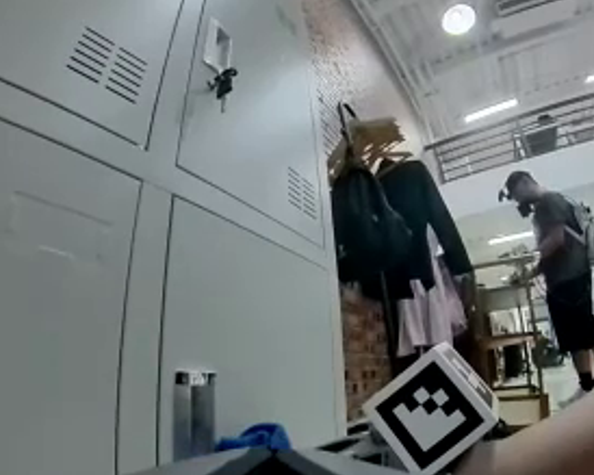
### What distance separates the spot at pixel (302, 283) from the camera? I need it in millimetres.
The camera is 399 millimetres from the spot at pixel (302, 283).

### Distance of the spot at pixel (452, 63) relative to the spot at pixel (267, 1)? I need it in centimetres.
Around 413.5 centimetres.

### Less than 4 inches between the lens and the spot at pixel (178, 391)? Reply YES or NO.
NO

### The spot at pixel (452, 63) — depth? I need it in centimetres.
The spot at pixel (452, 63) sits about 381.4 centimetres away.

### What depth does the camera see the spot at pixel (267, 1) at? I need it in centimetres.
61.9 centimetres, roughly.

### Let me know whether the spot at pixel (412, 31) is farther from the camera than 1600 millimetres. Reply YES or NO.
YES

